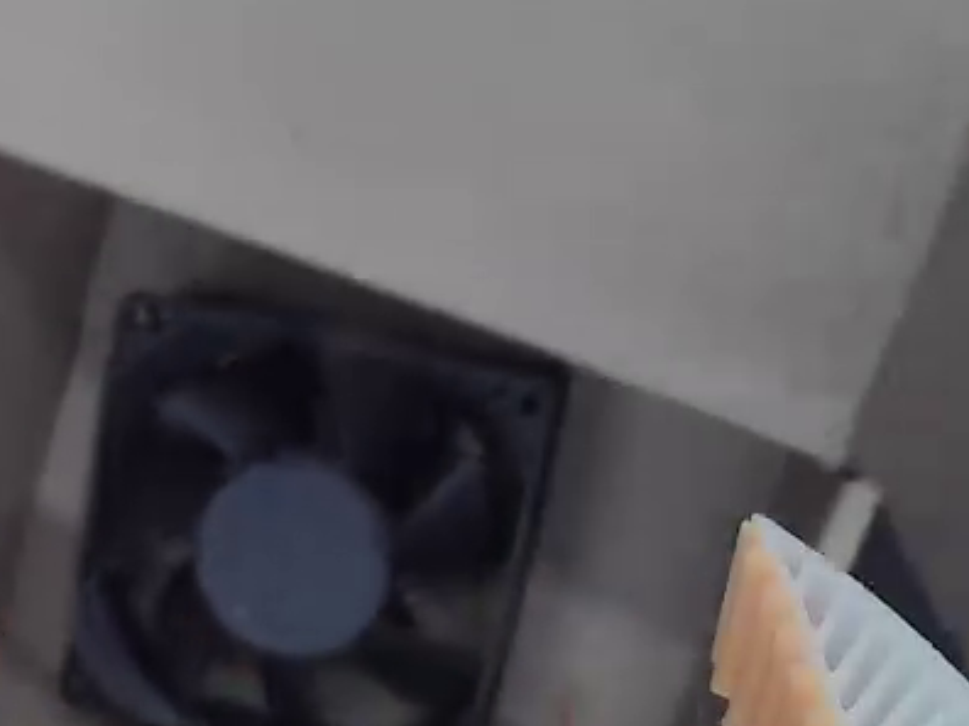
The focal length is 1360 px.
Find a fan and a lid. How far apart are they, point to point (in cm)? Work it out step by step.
Fan: at (304, 563), depth ≈ 27.3 cm
Lid: at (488, 25), depth ≈ 17.9 cm
Offset across the image ≈ 9.2 cm
Depth offset = 27.3 - 17.9 = 9.4 cm
Straight-line distance = sqrt(offset across the image^2 + depth offset^2) = sqrt(9.2^2 + 9.4^2) = 13.2 cm
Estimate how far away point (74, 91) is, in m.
0.206
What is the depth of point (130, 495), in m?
0.285
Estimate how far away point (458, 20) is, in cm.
18.0
